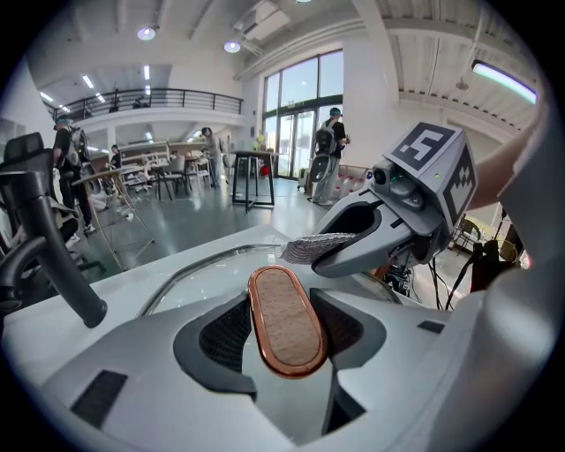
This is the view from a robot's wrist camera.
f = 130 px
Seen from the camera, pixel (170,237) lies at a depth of 1045 mm.
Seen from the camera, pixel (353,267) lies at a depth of 111 mm.
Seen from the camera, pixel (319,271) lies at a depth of 127 mm.
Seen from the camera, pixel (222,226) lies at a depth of 1317 mm.
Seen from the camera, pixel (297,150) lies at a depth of 3859 mm.
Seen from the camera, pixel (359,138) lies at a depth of 2426 mm.
